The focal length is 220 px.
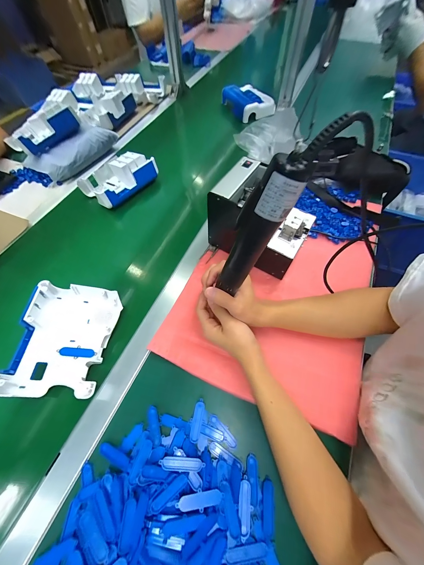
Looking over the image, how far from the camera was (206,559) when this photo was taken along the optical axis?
0.256 m

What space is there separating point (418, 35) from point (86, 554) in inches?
66.80

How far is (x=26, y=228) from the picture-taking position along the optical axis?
21.68 inches

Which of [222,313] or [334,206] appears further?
[334,206]

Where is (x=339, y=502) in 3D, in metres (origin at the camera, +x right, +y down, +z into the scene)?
(0.143, 0.247, 0.243)

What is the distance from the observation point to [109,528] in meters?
0.268

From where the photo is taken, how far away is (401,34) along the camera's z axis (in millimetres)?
796

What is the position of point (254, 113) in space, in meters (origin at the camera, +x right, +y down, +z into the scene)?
(0.150, -0.592, 0.759)

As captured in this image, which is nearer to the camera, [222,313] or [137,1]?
[222,313]

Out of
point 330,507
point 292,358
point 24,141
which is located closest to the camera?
point 330,507

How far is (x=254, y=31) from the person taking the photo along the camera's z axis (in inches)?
49.78

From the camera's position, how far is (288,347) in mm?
387

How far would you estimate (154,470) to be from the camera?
0.285 m

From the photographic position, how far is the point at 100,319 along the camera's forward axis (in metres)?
0.413

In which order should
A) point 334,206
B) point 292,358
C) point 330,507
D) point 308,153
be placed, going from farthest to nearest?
point 334,206 → point 292,358 → point 330,507 → point 308,153

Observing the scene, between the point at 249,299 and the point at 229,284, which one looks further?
the point at 249,299

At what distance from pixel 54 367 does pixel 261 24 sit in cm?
193.7

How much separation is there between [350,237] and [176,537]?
1.897ft

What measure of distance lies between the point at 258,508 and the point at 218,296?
0.280 metres

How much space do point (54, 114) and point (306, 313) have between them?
31.55 inches

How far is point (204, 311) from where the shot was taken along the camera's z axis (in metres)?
0.355

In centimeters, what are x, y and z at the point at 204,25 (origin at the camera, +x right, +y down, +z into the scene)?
(-4.3, -148.3, 124.5)

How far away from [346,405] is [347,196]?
484mm
